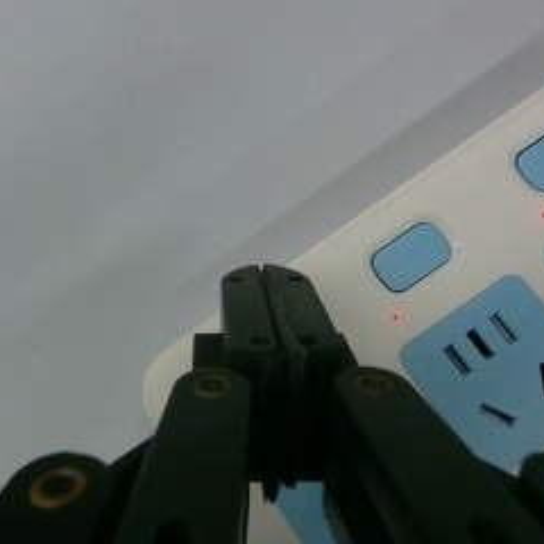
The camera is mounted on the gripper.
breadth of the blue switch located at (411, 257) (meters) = 0.011
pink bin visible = 0
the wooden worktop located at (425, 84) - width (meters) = can't see any wooden worktop
